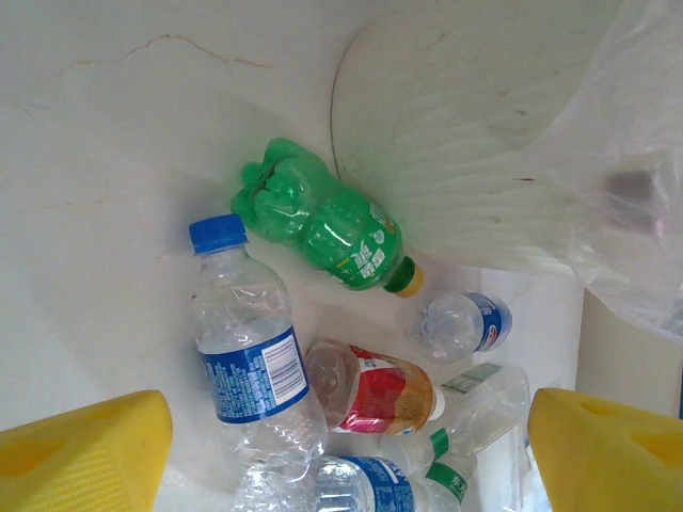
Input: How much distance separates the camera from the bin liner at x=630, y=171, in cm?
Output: Close to 15.4 cm.
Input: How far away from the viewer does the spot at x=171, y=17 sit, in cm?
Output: Looks like 24.2 cm.
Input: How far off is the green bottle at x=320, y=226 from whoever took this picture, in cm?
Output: That's 25.1 cm.
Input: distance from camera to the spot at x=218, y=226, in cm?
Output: About 23.1 cm from the camera.
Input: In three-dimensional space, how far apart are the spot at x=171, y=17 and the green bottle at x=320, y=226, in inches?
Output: They're about 5.9 in apart.
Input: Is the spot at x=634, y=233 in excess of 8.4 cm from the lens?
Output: yes
